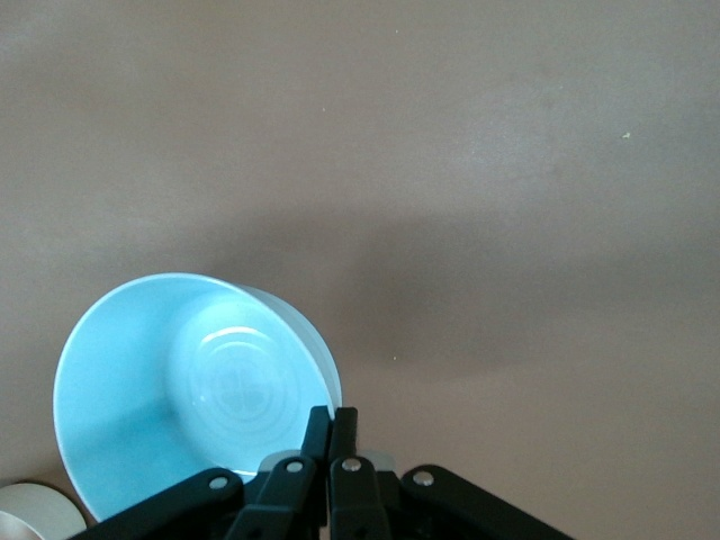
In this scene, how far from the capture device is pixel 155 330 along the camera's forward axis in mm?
192

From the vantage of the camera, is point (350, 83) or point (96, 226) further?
point (96, 226)

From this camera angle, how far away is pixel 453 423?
335 mm

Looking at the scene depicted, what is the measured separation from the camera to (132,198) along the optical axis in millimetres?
323

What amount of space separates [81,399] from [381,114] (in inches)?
9.48

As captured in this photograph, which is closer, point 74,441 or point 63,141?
point 74,441

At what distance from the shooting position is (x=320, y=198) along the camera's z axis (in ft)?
1.029

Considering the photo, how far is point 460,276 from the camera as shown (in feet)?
1.037

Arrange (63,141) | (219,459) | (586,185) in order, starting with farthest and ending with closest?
(63,141), (586,185), (219,459)

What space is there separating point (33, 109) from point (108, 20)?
87 mm

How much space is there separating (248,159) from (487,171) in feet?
0.558

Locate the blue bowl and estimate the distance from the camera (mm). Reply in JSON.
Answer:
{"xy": [186, 394], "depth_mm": 206}

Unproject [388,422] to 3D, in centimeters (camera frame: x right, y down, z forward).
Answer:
(2.0, 11.7, 33.8)

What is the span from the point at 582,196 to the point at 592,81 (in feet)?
0.248

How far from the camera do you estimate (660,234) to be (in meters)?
0.301

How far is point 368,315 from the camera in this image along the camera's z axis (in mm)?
325

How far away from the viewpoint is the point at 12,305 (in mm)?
343

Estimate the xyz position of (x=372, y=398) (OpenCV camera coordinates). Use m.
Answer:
(0.008, 0.098, 0.336)
